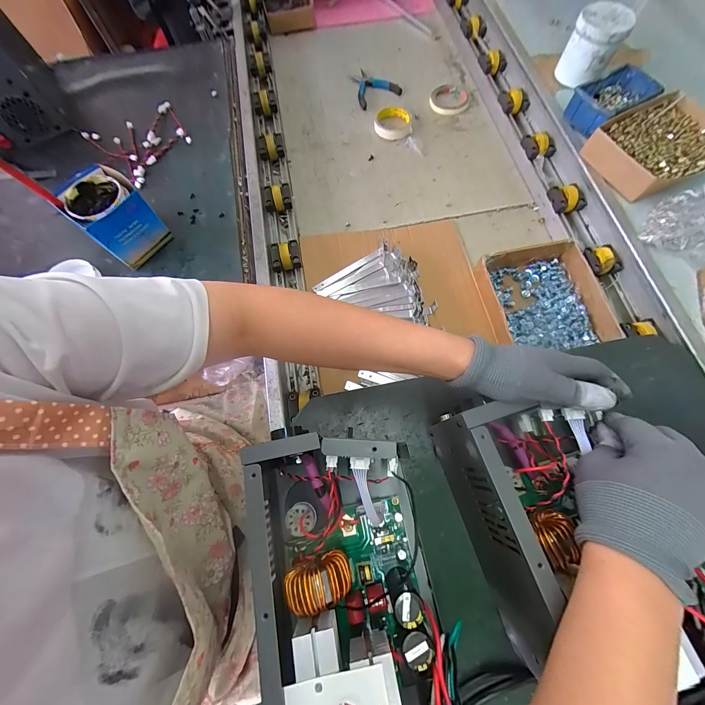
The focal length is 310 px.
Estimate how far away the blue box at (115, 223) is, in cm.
48.0
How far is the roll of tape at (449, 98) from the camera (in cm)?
75.5
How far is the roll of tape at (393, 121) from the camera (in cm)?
72.3
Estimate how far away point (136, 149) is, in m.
0.588
